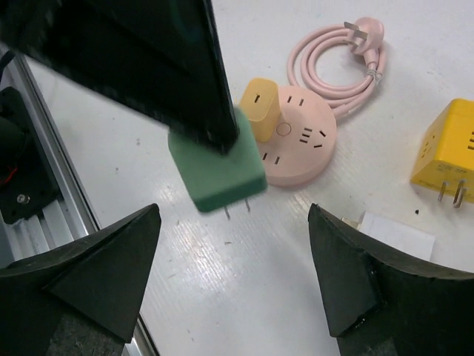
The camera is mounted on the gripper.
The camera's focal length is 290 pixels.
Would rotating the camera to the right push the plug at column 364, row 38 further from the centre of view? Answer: No
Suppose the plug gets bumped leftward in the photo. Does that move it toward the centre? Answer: Yes
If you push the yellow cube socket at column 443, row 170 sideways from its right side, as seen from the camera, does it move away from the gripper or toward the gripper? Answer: Toward the gripper
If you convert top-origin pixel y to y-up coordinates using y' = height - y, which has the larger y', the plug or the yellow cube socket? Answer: The plug
